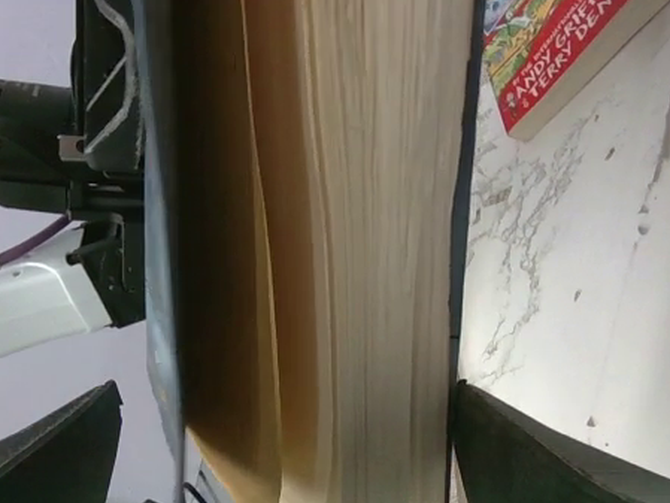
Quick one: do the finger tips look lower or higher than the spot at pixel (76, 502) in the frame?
Higher.
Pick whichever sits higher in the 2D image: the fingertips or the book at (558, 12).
The book at (558, 12).
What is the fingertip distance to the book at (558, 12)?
Approx. 329mm.
